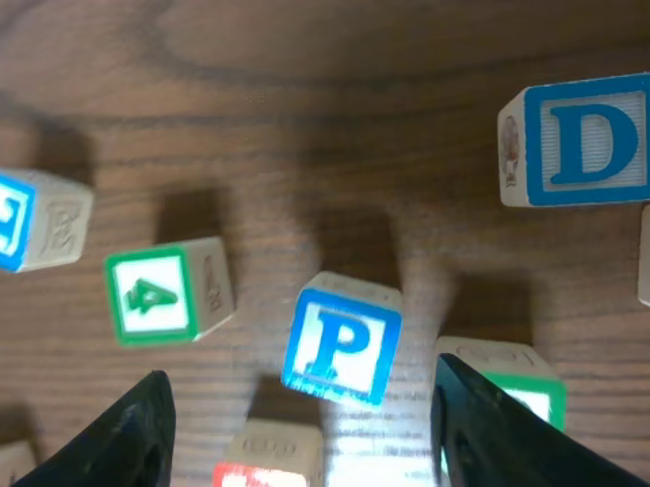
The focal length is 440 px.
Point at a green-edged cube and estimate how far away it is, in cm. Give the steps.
Location: (169, 286)
Endpoints: (110, 305), (229, 284)
Apparent size = sqrt((229 - 110)**2 + (305 - 284)**2) = 121 px
Physical size ~ 4.0 cm
Distance = focal length * physical size / apparent size = 440 * 4.0 / 121 = 14.5 cm
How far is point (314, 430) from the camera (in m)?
0.157
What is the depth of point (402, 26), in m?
0.143
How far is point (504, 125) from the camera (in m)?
0.128
